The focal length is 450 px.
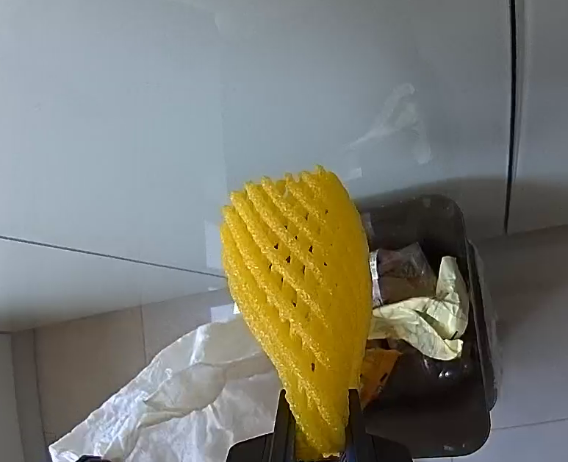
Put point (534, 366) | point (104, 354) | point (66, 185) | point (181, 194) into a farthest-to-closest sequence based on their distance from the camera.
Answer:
point (104, 354)
point (534, 366)
point (181, 194)
point (66, 185)

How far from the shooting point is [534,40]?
6.38 inches

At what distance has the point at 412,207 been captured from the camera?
37.6 cm

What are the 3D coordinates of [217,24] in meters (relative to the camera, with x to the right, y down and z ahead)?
(-0.024, -0.075, 0.150)

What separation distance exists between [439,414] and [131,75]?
0.373 meters

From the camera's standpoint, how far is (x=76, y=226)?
33.9 cm

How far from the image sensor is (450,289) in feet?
1.273

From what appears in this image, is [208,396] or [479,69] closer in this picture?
[208,396]

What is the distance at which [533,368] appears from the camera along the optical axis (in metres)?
0.570

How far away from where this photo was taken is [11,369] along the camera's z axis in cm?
97.9

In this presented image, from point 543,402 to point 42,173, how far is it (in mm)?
673

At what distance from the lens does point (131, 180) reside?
0.895 feet

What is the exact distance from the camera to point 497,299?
61.5cm

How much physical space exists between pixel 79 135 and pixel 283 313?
0.507ft

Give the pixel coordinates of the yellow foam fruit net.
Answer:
[296,290]

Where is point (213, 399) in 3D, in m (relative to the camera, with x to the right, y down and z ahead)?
(-0.026, 0.060, 0.154)

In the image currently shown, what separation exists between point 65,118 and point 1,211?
0.445 ft

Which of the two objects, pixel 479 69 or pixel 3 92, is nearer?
pixel 3 92
